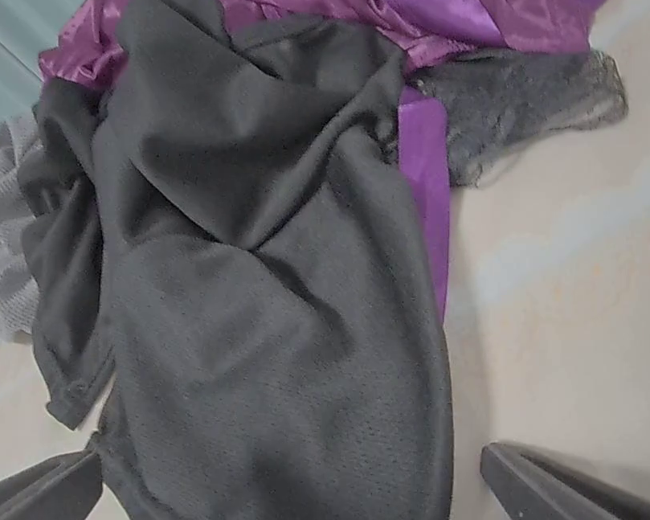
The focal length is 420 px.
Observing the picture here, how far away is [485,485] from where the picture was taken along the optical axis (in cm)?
8.7

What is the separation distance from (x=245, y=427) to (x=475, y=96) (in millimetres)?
138

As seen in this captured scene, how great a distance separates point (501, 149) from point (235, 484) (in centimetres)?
13.3

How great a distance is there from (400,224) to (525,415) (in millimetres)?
63

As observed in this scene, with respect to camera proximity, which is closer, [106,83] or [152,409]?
[152,409]

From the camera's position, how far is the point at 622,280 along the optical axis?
0.311 ft

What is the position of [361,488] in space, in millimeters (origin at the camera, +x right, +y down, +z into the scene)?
(9, 54, 92)

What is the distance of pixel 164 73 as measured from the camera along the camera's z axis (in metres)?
0.155

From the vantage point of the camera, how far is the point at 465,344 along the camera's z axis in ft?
0.361

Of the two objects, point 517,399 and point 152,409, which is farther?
point 152,409

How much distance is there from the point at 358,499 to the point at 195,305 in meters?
0.080

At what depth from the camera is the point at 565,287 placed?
4.05 inches

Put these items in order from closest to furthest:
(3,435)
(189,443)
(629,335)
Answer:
(629,335), (189,443), (3,435)

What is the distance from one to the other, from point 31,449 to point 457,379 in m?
0.235

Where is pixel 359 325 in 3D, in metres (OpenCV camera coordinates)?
(0.010, 0.018, 0.116)

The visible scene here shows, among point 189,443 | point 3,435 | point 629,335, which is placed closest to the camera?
point 629,335

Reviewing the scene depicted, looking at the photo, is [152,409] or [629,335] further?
[152,409]

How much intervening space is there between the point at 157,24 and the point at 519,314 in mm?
184

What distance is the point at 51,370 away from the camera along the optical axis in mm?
202

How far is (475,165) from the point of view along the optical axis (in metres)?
0.134

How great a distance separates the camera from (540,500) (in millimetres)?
66

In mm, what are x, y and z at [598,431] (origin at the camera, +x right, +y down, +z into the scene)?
(61, 38, 80)

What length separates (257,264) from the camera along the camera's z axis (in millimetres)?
141
